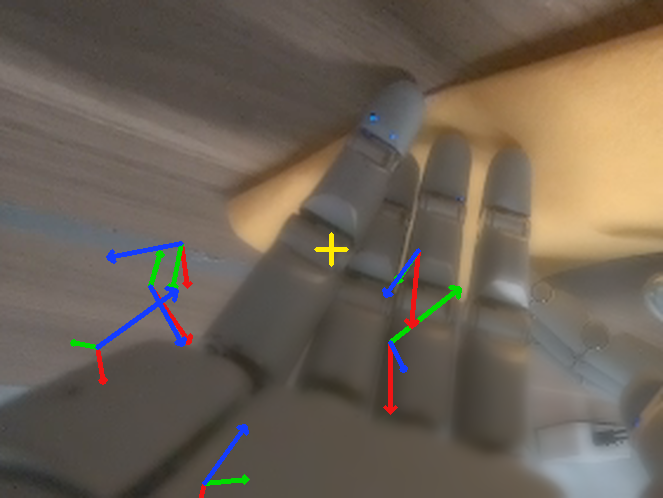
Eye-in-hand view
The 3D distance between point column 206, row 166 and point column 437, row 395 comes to 4.9 inches.
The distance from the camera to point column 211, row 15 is 5.6 inches.
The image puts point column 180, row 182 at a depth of 8.0 inches.
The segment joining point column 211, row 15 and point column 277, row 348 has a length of 3.4 inches.
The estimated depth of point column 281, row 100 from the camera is 6.5 inches.
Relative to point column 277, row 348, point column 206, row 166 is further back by 4.0 inches.
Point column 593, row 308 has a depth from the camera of 11.9 inches.
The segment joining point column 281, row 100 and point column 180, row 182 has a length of 2.2 inches.
